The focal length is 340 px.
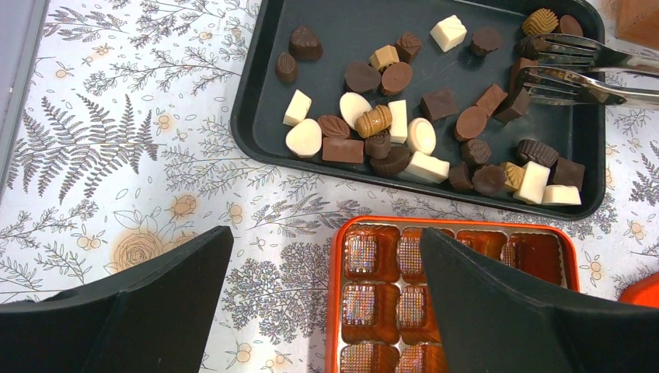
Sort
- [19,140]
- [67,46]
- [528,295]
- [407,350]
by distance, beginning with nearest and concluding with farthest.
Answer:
[528,295], [407,350], [19,140], [67,46]

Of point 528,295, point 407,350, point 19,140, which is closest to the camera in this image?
point 528,295

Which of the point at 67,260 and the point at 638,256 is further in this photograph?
the point at 638,256

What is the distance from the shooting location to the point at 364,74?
1.019 ft

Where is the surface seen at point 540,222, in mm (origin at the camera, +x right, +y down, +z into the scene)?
(198, 31, 314)

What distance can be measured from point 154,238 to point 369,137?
0.206m

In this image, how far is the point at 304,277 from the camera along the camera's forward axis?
287mm

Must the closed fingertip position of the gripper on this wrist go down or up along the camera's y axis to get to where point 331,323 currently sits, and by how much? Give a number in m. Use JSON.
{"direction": "down", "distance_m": 0.077}

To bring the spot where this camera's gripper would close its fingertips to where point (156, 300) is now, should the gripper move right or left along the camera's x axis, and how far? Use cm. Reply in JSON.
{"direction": "left", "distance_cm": 4.3}

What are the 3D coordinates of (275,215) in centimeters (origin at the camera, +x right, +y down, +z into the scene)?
(-4.9, 2.2, 29.6)

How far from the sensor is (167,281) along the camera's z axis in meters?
0.090

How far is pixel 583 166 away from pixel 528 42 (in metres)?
0.137

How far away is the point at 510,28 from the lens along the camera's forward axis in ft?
1.173

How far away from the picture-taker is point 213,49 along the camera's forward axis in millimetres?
324

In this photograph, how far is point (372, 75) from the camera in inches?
12.25

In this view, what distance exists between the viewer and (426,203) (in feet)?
1.015

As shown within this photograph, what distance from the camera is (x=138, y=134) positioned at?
11.87 inches

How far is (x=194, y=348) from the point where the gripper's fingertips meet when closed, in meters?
0.067

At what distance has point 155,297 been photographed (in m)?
0.084

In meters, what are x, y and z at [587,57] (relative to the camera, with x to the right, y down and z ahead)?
(0.251, -0.130, 0.324)

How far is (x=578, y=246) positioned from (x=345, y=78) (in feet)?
0.890

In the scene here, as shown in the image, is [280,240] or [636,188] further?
[636,188]

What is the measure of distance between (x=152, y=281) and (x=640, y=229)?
42.0 centimetres

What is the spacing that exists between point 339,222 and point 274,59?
0.562 ft

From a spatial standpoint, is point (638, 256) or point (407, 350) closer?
point (407, 350)

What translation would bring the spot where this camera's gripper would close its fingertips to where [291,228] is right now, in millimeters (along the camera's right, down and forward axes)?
(-33, 15, 146)

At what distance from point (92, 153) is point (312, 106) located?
0.203 metres
